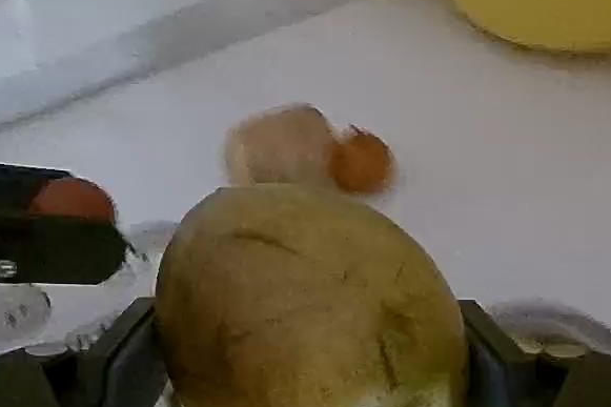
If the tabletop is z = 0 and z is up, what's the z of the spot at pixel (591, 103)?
0.0 cm

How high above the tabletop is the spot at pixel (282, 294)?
15.7 cm

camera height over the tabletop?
24.0 cm

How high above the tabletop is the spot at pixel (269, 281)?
15.7 cm

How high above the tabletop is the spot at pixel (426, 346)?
15.1 cm

